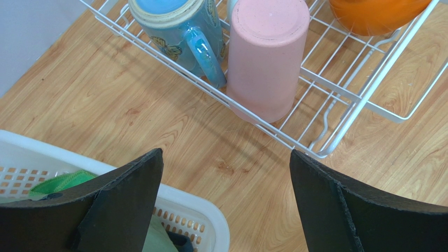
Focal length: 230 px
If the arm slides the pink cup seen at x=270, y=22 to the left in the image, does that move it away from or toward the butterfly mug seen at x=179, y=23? toward
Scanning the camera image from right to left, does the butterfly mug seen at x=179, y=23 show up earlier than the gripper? no
